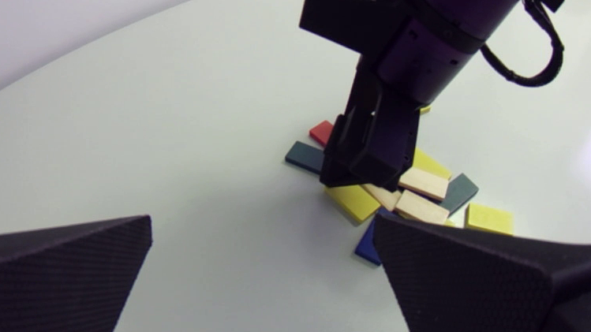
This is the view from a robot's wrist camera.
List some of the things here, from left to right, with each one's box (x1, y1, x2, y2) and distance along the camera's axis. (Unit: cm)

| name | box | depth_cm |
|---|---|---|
| blue block | [285, 142, 324, 174] | 29.7 |
| yellow block | [325, 185, 380, 224] | 26.3 |
| blue block | [354, 208, 393, 266] | 23.3 |
| beige wooden block | [361, 184, 402, 211] | 25.9 |
| beige wooden block | [395, 191, 449, 226] | 24.7 |
| beige wooden block | [398, 167, 448, 202] | 25.5 |
| yellow block | [412, 148, 451, 180] | 28.1 |
| blue block | [440, 173, 478, 214] | 25.5 |
| yellow block | [465, 203, 513, 234] | 23.5 |

